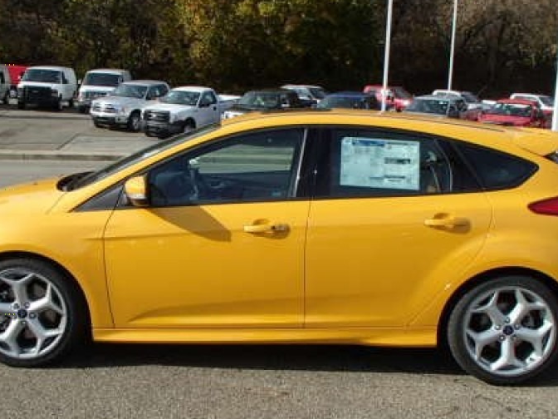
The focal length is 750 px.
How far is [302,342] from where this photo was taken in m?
4.45

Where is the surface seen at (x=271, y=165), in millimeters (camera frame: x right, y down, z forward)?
(-49, -268, 4647)

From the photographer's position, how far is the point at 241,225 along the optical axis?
431 centimetres

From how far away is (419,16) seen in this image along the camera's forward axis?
183 feet

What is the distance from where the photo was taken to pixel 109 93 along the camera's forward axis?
1149 inches

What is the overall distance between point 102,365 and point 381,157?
2.09 metres

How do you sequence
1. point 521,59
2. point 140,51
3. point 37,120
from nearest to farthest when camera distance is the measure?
point 37,120 < point 140,51 < point 521,59

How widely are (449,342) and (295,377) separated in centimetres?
93

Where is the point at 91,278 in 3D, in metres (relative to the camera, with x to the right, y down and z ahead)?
(-1.08, 0.40, 4.33)

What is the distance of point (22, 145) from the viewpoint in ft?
73.3

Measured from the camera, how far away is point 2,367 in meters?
4.42

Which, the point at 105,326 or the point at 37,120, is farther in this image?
the point at 37,120

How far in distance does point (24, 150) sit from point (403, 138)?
18.7 m

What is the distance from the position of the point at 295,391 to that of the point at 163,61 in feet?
151

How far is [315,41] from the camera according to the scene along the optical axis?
45907 millimetres

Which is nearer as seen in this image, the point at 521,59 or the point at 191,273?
the point at 191,273

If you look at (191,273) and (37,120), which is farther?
(37,120)

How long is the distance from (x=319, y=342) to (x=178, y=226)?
1.07m

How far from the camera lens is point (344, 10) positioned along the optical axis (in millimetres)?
44830

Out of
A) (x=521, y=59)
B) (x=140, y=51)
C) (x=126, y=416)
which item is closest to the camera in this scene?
(x=126, y=416)

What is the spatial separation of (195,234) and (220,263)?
0.72ft

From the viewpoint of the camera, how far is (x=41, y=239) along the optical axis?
14.1 feet

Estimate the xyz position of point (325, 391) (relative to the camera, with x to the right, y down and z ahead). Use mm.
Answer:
(261, 1028, 4266)
